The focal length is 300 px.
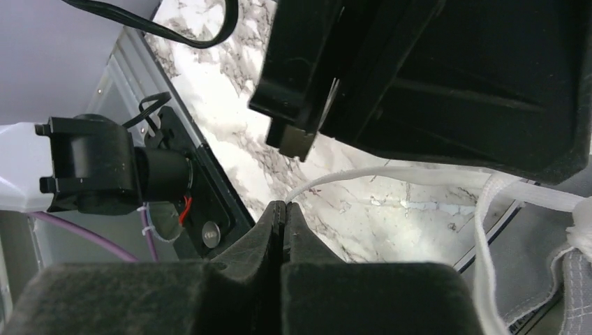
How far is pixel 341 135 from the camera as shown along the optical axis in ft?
0.272

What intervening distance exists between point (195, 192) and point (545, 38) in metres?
0.348

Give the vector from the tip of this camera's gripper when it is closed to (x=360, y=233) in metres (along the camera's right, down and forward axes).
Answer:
(0.057, 0.034, 0.101)

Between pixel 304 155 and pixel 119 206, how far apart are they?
0.912 feet

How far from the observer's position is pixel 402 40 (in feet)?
0.198

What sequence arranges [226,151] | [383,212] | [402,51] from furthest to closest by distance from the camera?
[226,151], [383,212], [402,51]

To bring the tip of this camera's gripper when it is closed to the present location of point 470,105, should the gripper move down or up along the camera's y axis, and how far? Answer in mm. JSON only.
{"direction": "up", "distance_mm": 36}

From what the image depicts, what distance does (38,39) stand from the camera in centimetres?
43.2

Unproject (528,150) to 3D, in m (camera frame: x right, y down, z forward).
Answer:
(0.071, -0.006, 0.092)

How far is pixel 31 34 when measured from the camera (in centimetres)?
42.2

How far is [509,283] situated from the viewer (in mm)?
160

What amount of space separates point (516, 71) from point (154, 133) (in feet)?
1.384

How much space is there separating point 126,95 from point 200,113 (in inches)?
7.44

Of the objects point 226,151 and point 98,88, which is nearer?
point 226,151

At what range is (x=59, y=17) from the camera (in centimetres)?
42.7

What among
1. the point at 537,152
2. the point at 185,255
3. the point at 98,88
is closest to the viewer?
the point at 537,152

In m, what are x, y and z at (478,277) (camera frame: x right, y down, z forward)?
(0.109, 0.065, 0.181)

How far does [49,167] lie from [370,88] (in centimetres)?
27.4

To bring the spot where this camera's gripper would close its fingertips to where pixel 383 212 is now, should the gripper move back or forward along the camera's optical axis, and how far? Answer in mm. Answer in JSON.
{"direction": "forward", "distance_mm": 90}

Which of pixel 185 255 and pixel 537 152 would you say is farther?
pixel 185 255

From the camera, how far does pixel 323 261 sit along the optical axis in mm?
76

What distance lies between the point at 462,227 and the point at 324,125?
0.172m

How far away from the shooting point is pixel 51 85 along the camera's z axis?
0.486m

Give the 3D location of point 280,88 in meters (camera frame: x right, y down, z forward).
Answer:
(-0.004, -0.016, 0.061)

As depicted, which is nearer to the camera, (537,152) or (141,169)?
(537,152)

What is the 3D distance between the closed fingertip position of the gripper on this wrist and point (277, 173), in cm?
15.3

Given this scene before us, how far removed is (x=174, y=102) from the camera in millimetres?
401
